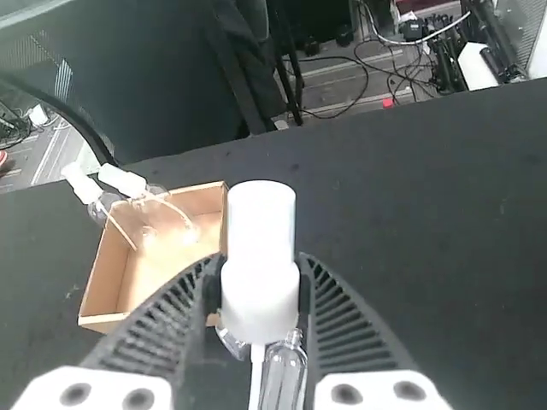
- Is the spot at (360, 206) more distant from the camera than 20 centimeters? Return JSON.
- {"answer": true}
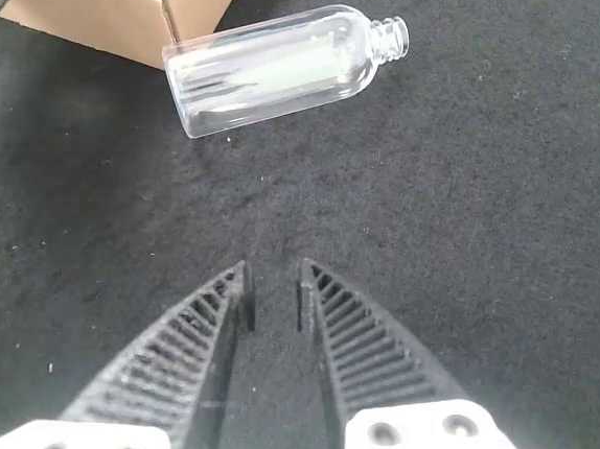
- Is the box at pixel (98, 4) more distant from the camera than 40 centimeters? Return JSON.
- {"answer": false}
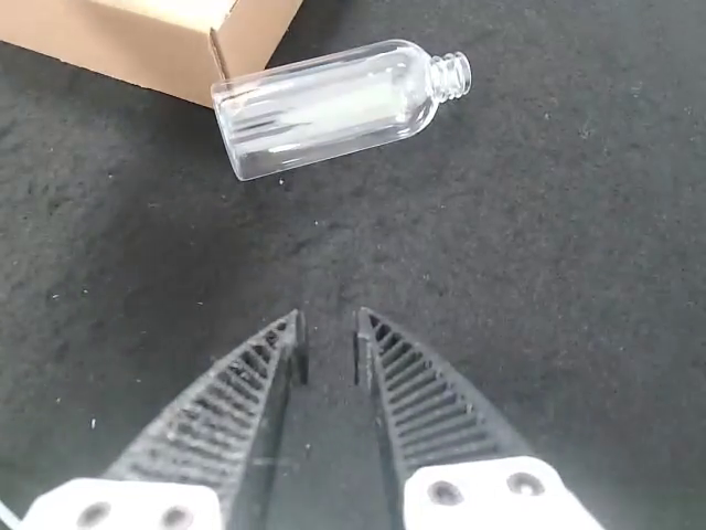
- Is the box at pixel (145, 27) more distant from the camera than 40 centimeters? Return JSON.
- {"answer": false}
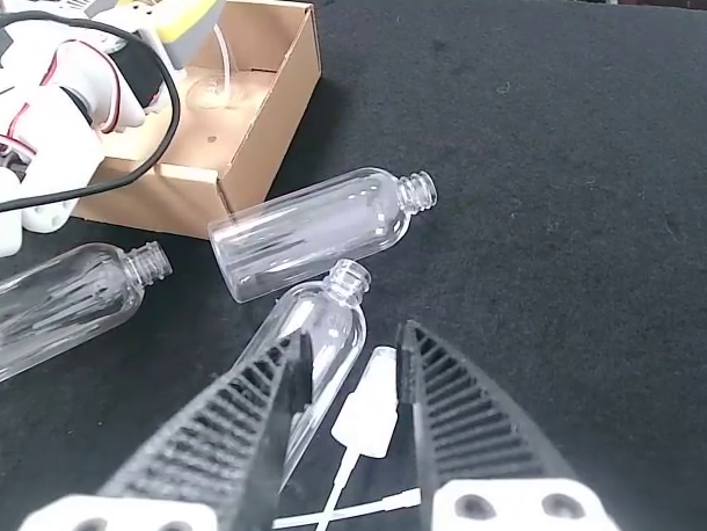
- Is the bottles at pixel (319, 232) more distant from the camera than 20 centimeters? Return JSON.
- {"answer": true}
